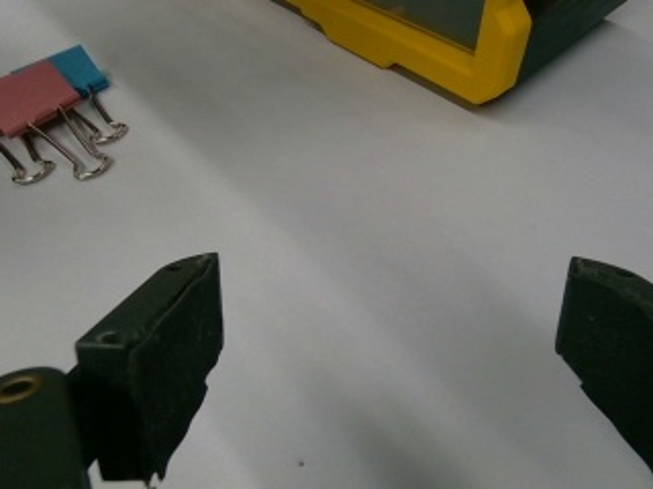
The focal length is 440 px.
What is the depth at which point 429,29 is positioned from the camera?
239 mm

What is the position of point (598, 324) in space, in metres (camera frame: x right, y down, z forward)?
(0.054, 0.016, 0.085)

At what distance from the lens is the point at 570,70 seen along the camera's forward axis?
0.251 m

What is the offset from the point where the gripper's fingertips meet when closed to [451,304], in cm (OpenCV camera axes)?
(3.4, 1.5, 5.7)

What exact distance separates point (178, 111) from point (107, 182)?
61 mm

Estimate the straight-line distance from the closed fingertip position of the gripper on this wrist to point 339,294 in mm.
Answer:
66

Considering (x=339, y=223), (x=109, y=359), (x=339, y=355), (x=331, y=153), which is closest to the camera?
(x=109, y=359)

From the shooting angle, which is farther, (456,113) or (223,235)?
(456,113)

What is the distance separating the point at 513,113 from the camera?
232mm

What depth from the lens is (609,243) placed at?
0.177 meters

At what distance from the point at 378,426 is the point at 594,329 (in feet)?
0.269

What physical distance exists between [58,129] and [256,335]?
18.1 cm

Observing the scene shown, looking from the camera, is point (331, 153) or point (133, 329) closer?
point (133, 329)

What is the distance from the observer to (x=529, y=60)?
21.9cm

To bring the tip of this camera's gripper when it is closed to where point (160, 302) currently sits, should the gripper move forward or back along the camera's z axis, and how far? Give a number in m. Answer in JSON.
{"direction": "back", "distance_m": 0.036}

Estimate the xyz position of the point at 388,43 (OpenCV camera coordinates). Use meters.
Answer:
(0.036, -0.114, 0.250)

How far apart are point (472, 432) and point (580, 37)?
24.4 centimetres

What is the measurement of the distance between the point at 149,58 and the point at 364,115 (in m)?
0.157

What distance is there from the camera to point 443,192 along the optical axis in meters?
0.203

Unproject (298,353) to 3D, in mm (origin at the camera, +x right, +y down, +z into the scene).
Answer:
(-10, 40, 164)

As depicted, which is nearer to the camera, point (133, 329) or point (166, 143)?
point (133, 329)

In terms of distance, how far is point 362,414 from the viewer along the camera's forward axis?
14.8 cm

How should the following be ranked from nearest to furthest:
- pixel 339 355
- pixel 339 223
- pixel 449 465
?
pixel 449 465, pixel 339 355, pixel 339 223

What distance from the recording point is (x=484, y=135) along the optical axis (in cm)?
22.3

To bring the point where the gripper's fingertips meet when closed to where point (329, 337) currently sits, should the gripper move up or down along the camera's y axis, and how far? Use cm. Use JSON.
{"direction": "down", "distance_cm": 2.6}

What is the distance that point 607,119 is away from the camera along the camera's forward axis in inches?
8.76

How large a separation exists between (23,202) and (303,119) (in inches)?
5.78
